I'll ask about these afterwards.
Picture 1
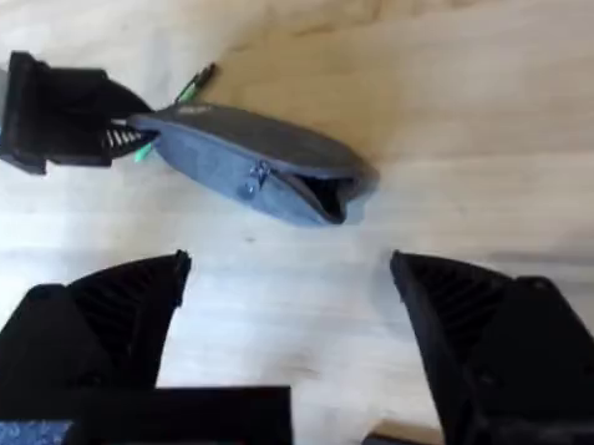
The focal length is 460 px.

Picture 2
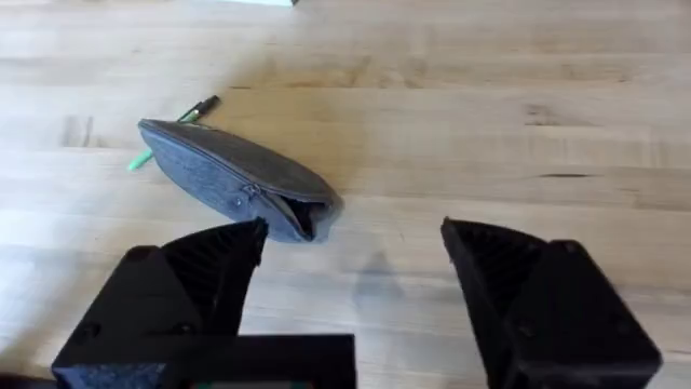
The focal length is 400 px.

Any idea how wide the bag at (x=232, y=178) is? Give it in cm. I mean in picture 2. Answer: It measures about 8.8 cm.
